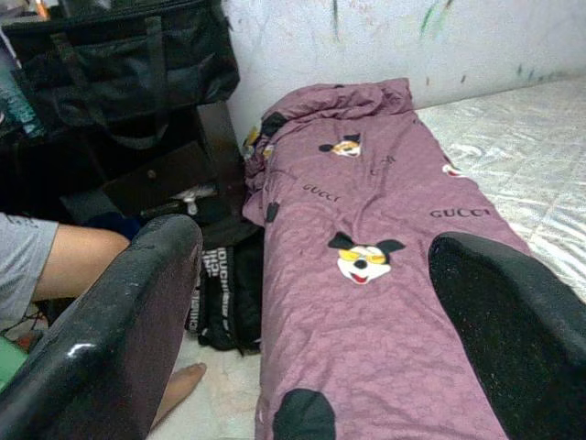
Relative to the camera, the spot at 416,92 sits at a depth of 50.2 inches.
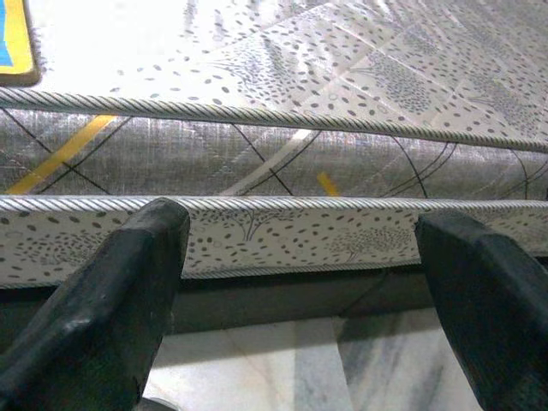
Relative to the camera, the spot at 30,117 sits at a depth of 8.8 inches.
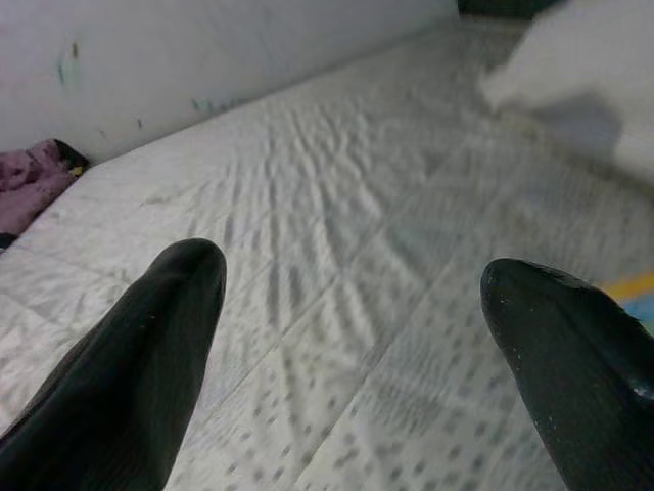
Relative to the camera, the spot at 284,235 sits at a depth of 21.8 inches.
